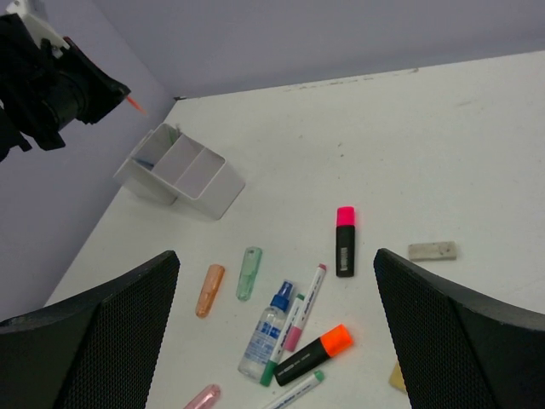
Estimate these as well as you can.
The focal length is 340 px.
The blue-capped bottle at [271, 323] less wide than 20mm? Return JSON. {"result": false}
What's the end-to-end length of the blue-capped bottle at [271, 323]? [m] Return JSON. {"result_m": 0.128}
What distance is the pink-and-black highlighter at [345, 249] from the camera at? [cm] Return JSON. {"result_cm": 45.6}
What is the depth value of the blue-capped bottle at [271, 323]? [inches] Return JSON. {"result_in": 17.3}
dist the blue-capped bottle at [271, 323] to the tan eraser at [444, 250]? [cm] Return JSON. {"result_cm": 23.4}
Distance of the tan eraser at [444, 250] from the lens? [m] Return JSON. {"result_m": 0.401}
